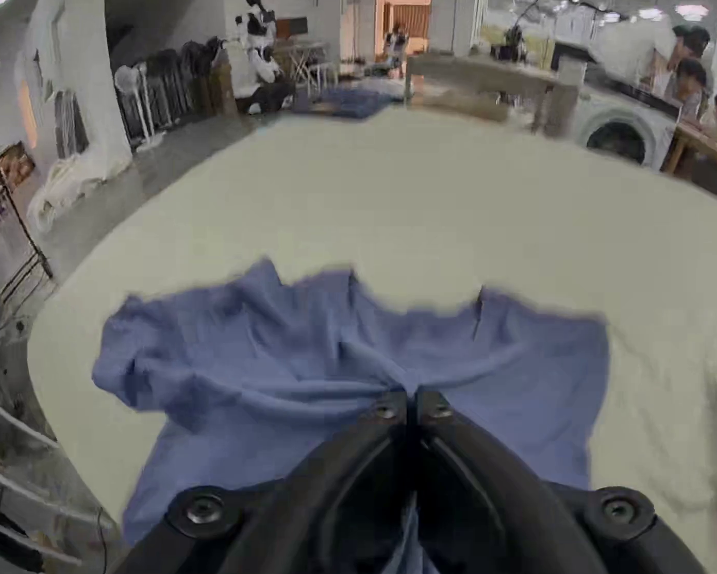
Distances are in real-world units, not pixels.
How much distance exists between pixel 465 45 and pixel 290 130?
577.2 centimetres

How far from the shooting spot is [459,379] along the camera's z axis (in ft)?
0.691

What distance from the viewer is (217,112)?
3.395 metres

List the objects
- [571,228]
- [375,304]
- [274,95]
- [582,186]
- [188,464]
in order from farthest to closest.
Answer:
[274,95] > [582,186] > [571,228] > [375,304] > [188,464]

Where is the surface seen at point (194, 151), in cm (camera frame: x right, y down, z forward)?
(-163.5, -124.1, 238.9)

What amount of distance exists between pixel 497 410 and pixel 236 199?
0.465 meters

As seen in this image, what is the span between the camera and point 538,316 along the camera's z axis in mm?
259

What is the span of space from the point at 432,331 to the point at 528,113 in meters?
1.887

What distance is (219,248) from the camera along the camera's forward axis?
367mm

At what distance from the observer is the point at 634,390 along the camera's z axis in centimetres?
19.4

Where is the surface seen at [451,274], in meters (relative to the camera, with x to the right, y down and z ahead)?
(0.104, -0.014, 0.318)

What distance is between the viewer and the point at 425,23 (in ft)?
13.263

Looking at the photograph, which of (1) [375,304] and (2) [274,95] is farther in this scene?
(2) [274,95]

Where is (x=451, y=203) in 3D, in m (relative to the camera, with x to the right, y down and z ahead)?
(0.140, -0.127, 0.417)

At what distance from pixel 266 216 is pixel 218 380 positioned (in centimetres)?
26.0

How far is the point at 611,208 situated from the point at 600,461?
497 millimetres

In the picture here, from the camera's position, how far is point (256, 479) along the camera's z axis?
0.165 m

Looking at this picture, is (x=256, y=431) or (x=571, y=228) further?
(x=571, y=228)

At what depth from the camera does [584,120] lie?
3.004 ft

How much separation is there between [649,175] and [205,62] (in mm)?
4647

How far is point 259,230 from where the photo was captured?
1.278 feet

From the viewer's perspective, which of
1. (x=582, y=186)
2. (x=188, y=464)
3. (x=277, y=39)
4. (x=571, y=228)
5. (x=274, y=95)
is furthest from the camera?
(x=277, y=39)
